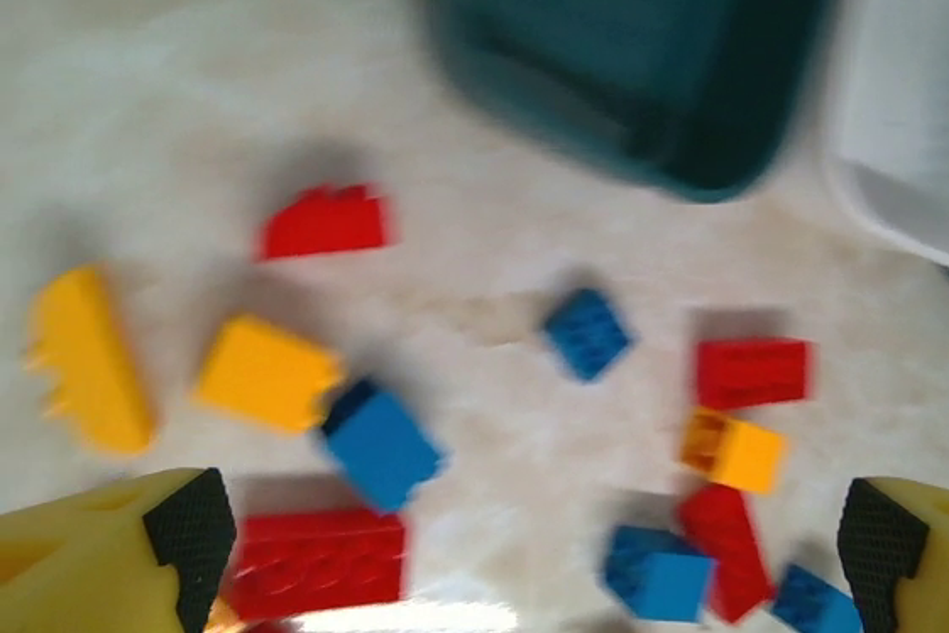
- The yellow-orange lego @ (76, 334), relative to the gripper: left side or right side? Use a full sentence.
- From the hand's current position, the yellow-orange lego @ (76, 334) is to the left.
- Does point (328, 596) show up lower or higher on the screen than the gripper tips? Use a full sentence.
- In the photo, point (328, 596) appears lower than the gripper tips.
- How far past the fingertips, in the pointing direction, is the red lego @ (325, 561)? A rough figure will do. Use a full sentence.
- Counting only the direction the gripper points, the red lego @ (325, 561) is ahead of the jaw tips by 11 cm.
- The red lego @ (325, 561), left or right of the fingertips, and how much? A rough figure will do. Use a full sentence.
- The side offset from the fingertips to the red lego @ (325, 561) works out to 8 cm to the left.
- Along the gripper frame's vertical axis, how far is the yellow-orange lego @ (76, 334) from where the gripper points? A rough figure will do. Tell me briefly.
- You'd move 4 cm down.
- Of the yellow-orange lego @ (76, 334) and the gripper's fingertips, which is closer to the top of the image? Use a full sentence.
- The yellow-orange lego @ (76, 334) is closer to the top edge than the gripper's fingertips.
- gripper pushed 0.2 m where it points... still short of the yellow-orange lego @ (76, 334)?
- No
